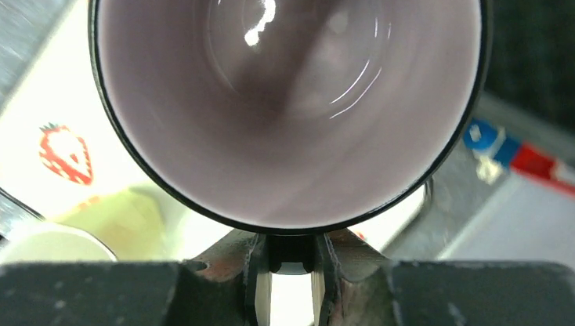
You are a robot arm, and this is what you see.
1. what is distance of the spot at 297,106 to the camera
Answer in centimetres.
13.0 centimetres
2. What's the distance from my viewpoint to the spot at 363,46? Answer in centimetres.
12.4 centimetres
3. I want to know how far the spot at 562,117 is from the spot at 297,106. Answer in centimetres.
13.8 centimetres
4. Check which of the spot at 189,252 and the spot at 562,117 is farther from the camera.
The spot at 189,252
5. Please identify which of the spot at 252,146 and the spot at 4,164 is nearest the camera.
The spot at 252,146
